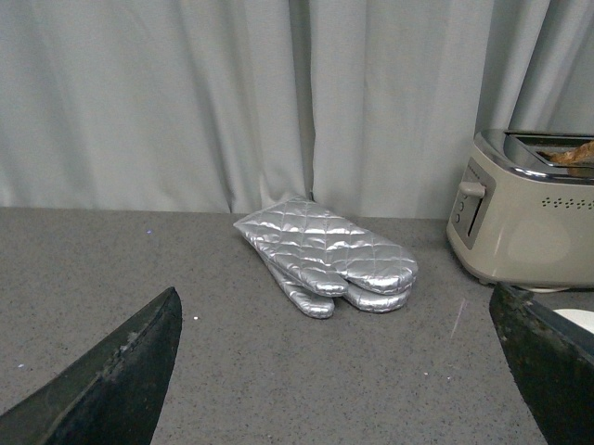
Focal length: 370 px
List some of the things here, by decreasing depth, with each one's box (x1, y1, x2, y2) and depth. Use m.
white curtain: [0, 0, 594, 218], 0.587 m
silver oven mitt: [234, 197, 418, 312], 0.545 m
beige toaster: [446, 130, 594, 288], 0.458 m

